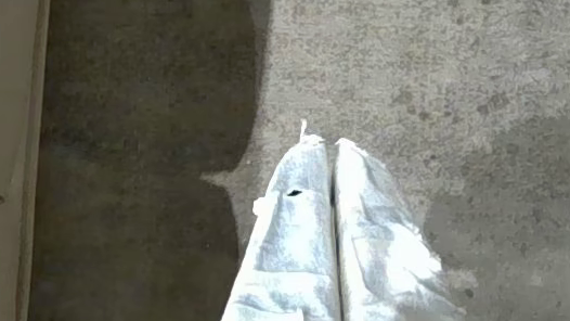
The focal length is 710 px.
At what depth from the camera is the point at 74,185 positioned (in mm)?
562

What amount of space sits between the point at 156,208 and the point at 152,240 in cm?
2.6

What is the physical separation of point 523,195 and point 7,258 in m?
0.392

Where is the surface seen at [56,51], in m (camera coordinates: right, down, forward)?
(-0.185, -0.087, 0.567)

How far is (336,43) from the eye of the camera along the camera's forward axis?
57.2cm

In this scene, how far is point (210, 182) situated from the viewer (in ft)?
1.855

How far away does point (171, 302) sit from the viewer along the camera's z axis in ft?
1.840

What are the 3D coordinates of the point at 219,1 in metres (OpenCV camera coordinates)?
(-0.054, -0.126, 0.571)

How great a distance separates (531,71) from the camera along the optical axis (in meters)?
0.571

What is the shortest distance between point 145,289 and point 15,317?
169 millimetres

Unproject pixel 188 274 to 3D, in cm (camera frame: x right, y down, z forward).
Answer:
(-7.9, 9.3, 56.2)

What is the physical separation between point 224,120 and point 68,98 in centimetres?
12.7

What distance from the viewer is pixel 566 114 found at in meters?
0.571

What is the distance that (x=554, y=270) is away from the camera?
1.861 feet

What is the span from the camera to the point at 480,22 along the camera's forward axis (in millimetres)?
573

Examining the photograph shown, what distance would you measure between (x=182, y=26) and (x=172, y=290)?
21.2 cm

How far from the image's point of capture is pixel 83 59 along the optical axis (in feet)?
1.859
